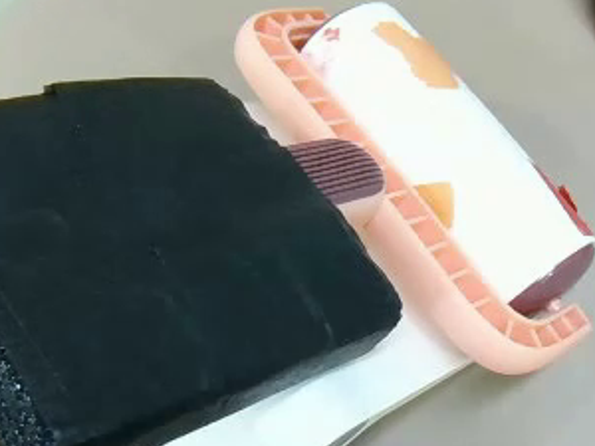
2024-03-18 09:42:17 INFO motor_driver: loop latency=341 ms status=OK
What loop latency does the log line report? The reported loop latency is 341 ms.
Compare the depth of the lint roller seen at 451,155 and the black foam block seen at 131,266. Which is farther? That would be the lint roller.
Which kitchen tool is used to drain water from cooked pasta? A colander is used to drain cooked pasta.
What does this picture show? A thick black pad covers part of the handle of a pink-framed lint roller with a white roll, lying on a grey surface.
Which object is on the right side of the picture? It is a lint roller with a pink frame and a white roll.
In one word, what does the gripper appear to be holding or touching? Roller
